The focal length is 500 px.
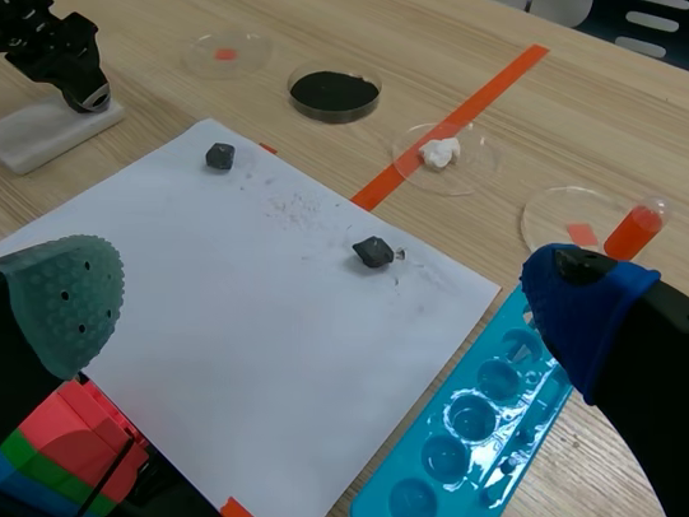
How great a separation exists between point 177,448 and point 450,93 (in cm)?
38.6

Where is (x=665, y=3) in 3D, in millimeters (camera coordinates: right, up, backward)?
(662, 528, -972)

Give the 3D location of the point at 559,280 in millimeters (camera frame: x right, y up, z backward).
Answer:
(44, -5, -99)

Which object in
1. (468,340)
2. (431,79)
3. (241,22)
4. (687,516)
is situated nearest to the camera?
(687,516)

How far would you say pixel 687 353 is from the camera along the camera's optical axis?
0.229 feet

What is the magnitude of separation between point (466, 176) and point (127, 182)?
0.272m

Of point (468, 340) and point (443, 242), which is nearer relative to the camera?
point (468, 340)

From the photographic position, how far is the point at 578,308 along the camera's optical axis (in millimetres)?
94

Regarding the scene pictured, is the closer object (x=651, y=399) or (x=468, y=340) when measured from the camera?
(x=651, y=399)

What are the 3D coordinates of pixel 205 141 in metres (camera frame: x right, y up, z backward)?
(-0.118, 0.100, -0.431)

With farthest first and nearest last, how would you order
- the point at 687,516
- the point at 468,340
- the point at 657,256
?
the point at 657,256, the point at 468,340, the point at 687,516

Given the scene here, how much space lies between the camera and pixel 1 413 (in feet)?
0.284

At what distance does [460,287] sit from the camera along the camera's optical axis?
340mm

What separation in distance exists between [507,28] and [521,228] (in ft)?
1.026

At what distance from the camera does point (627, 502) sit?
0.254 meters

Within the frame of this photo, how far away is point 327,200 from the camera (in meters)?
0.389

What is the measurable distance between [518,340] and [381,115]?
259mm

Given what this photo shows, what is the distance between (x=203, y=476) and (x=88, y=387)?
8.8 centimetres

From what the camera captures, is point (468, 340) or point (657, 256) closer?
point (468, 340)

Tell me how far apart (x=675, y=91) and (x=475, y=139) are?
23.8 cm

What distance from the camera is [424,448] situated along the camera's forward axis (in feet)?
0.802

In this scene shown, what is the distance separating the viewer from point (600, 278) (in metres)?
0.088

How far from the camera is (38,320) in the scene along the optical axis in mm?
91
